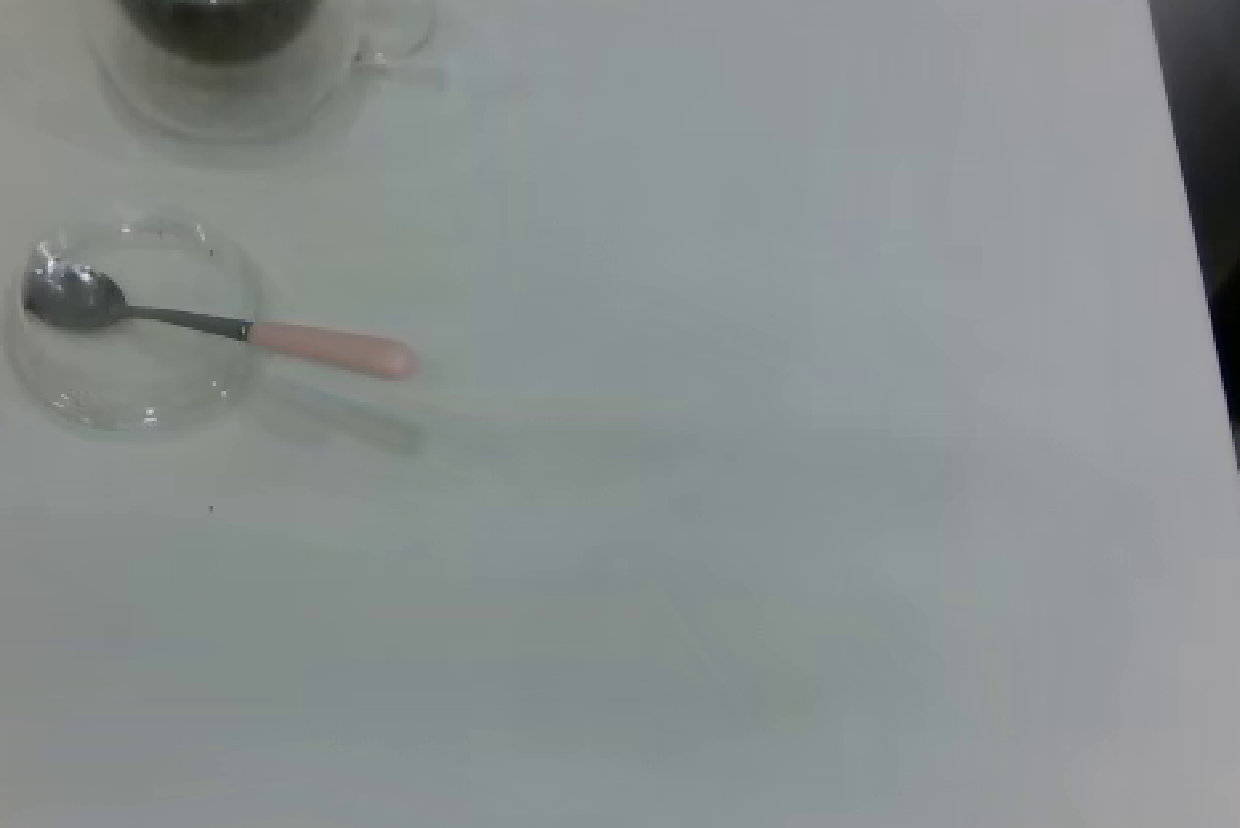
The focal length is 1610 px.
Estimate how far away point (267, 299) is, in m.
0.544
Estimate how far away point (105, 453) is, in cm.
51.2
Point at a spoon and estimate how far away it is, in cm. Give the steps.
Location: (73, 296)
Edges: (23, 287), (412, 365)
Span in the image = sqrt((412 - 23)**2 + (365 - 287)**2) = 397 px
Physical span ~ 13.2 cm
Distance from the camera = focal length * physical span / span in the image = 1610 * 13.2 / 397 = 53.5 cm
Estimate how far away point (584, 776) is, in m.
0.473
